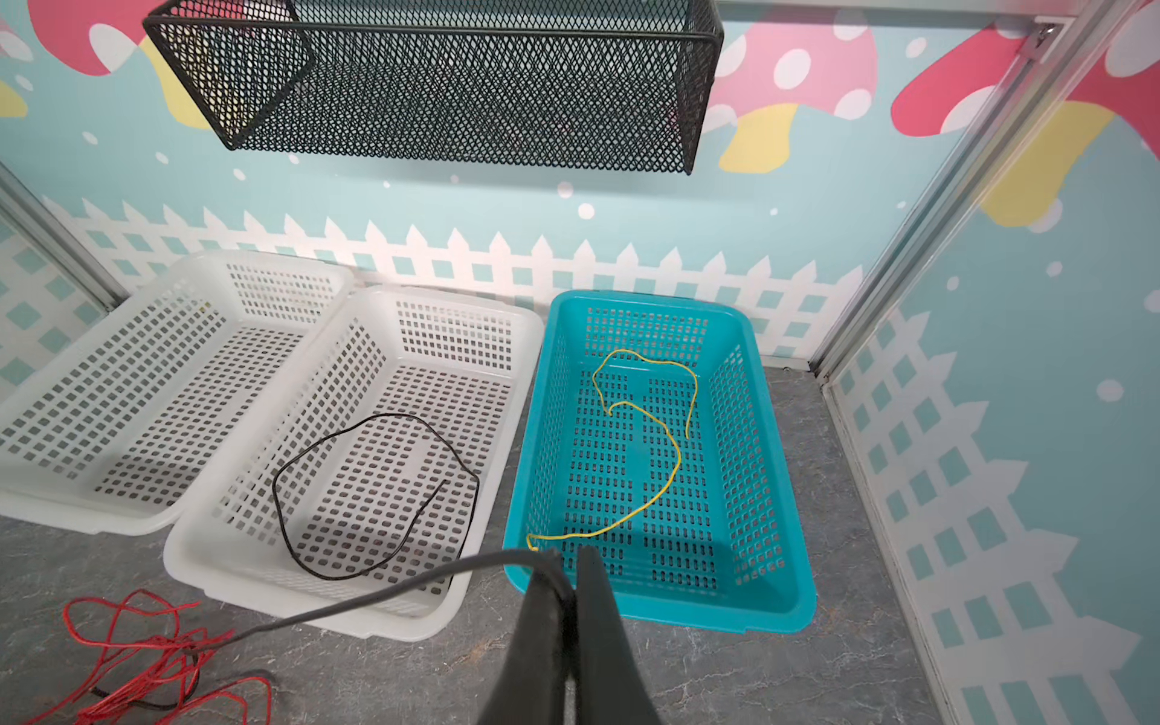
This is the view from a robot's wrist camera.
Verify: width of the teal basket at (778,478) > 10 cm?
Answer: yes
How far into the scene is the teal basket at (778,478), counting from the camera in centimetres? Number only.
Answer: 40.3
